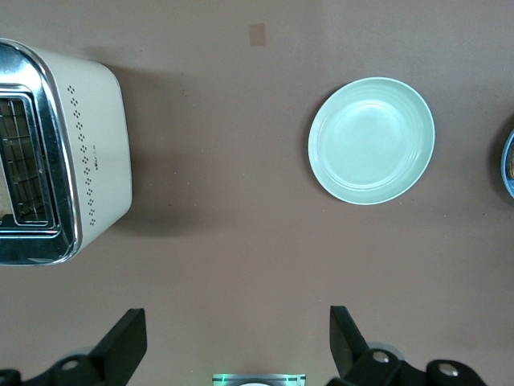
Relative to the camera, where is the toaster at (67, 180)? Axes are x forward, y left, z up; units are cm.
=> (34.0, 21.2, 1.7)
